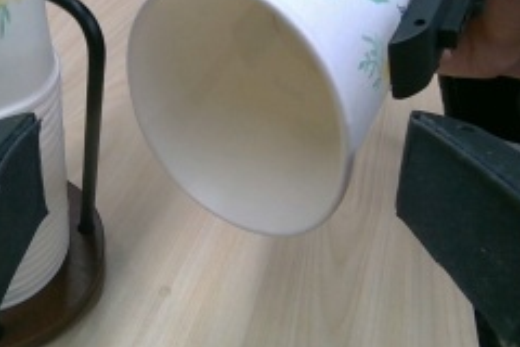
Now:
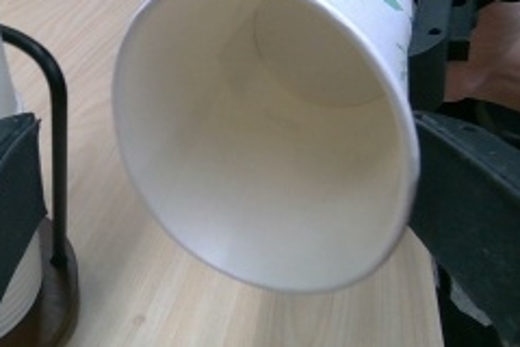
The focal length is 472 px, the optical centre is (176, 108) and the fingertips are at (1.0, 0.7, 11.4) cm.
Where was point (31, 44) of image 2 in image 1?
[71, 1]
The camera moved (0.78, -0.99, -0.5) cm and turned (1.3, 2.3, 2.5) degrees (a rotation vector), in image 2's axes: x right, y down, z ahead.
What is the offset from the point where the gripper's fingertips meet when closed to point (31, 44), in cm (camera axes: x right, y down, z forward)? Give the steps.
Match in image 1: (71, 1)
Lens distortion: small
Without the rotation = (71, 1) rotated by (-1.3, -2.3, -2.5) degrees = (47, 16)
Parallax in y = 16 - 44 = -28 px
Pixels from centre = 16 - 108 = -92 px
Depth = (focal length * move down - pixels from centre * move ahead) / parallax = (472 * (-0.99) - (-92) * (-0.5)) / (-28) = (-467.28 - 46) / (-28) = -513.28 / (-28) = 18.3 cm
Right of the camera = (x - centre x) * depth / focal length = (31 - 176) * 18.3 / 472 = -5.6 cm
Down from the camera = (y - centre y) * depth / focal length = (44 - 108) * 18.3 / 472 = -2.5 cm
Offset = (right, down, depth) - fingertips = (-5.6, -2.5, 18.3) - (1.0, 0.7, 11.4) = (-6.6, -3.2, 6.9) cm
Between the fingers? no
